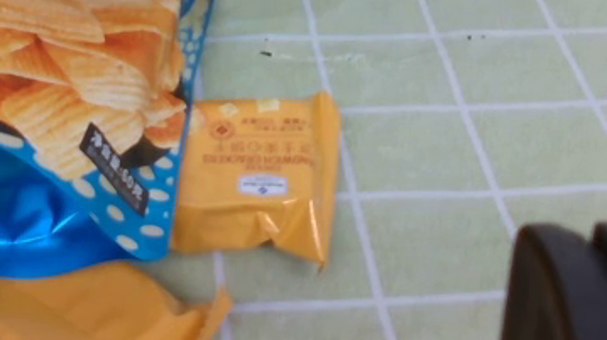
Operator: What's the grasp width for the orange packet located at (259, 161)?
A. 4 inches
B. 2 inches
Robot: B
Operator: In this picture, how far from the camera is the orange packet located at (259, 161)?
A. 13 inches
B. 25 inches
Robot: A
